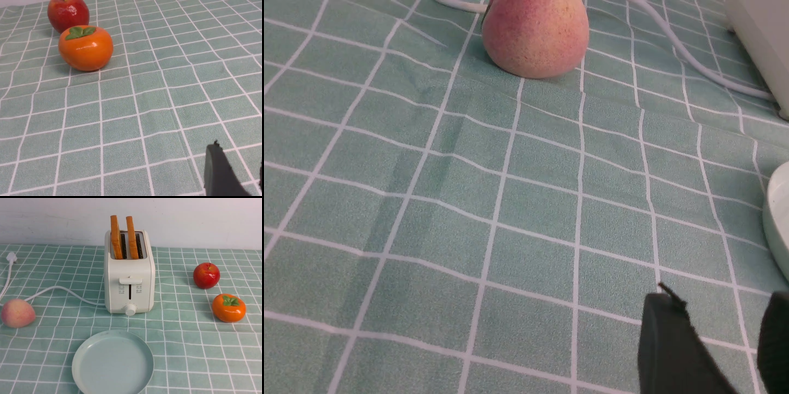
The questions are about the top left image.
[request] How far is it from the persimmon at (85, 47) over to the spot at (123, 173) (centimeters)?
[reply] 20.0 cm
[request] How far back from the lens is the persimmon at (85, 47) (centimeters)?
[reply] 37.0 cm
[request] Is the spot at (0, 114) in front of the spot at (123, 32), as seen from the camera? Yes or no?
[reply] yes
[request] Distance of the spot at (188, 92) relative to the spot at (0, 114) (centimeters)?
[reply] 26.1 cm
